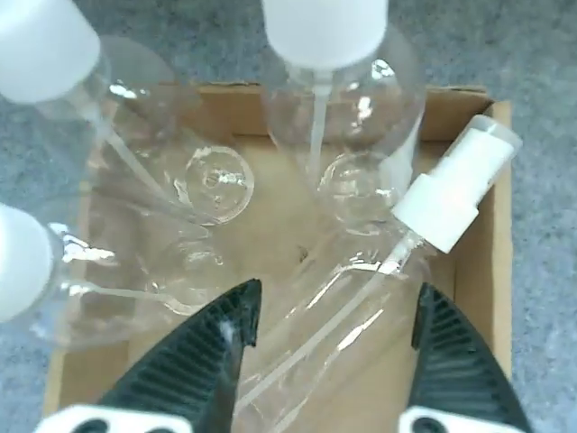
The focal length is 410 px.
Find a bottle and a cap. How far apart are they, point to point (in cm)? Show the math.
Bottle: pixel (305, 337), depth ≈ 16.9 cm
Cap: pixel (437, 207), depth ≈ 12.4 cm
Difference across the image ≈ 6.6 cm
Depth difference = 16.9 - 12.4 = 4.5 cm
Total distance = sqrt(difference across the image^2 + depth difference^2) = sqrt(6.6^2 + 4.5^2) = 8.0 cm
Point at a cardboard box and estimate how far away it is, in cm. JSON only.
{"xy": [473, 275], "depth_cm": 14.3}
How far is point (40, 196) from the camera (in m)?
0.203
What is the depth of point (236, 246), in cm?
18.3
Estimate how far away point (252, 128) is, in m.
0.180
